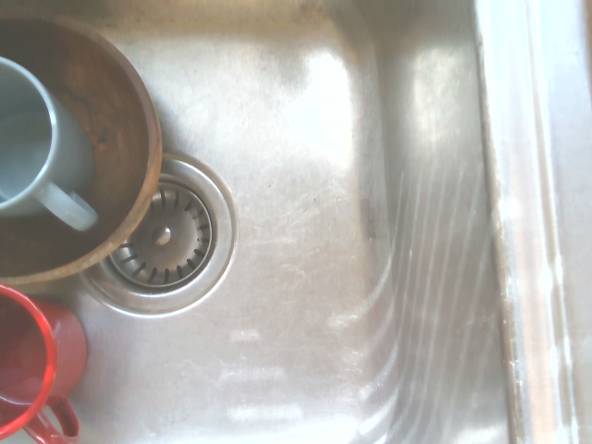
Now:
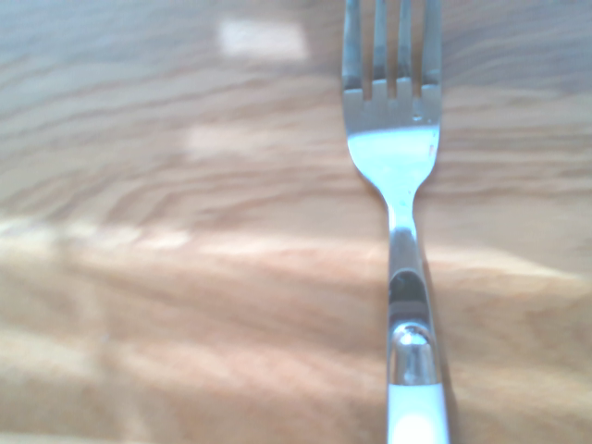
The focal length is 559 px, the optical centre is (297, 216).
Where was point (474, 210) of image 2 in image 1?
out of view
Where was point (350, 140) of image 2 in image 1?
out of view
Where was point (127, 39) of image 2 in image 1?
out of view
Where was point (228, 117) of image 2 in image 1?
out of view
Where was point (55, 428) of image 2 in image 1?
out of view
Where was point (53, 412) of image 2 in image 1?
out of view
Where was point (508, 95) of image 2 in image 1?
out of view
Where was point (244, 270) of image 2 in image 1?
out of view
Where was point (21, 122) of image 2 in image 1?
out of view
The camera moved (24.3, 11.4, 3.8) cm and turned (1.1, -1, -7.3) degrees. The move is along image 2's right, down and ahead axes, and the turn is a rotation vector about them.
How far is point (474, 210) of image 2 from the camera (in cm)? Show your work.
In image 1: out of view, so can't triangulate
Estimated depth ~ 14.9 cm
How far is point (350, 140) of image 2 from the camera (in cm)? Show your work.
In image 1: out of view, so can't triangulate
Estimated depth ~ 14.9 cm
